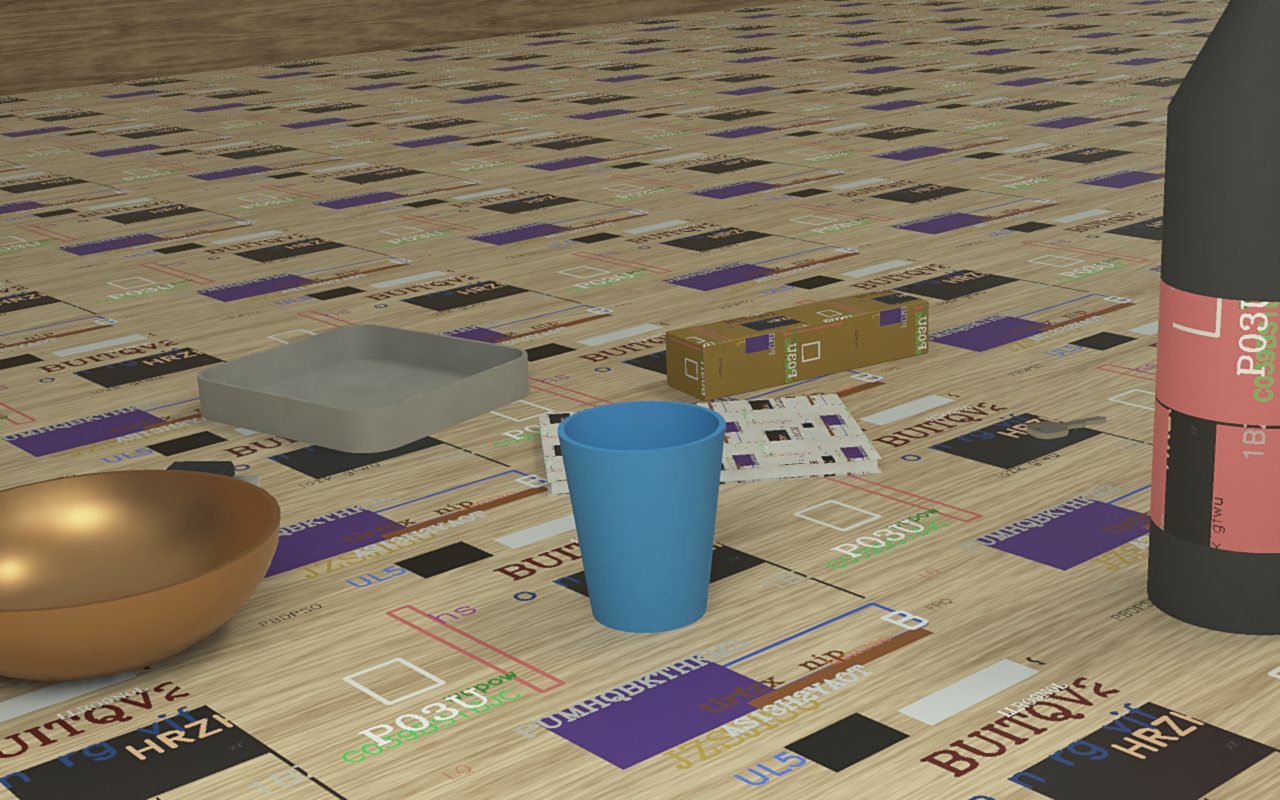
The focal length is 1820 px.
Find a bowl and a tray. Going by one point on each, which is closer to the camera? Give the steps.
Bowl: at (125, 556), depth ~ 92.6 cm
Tray: at (364, 382), depth ~ 126.9 cm
Compare the depths: 92.6 < 126.9
Answer: bowl
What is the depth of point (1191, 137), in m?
0.781
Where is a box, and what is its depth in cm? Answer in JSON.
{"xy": [796, 343], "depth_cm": 122.9}
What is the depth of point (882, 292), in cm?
130.9
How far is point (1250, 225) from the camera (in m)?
0.771
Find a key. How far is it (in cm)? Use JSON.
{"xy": [1060, 428], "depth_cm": 110.6}
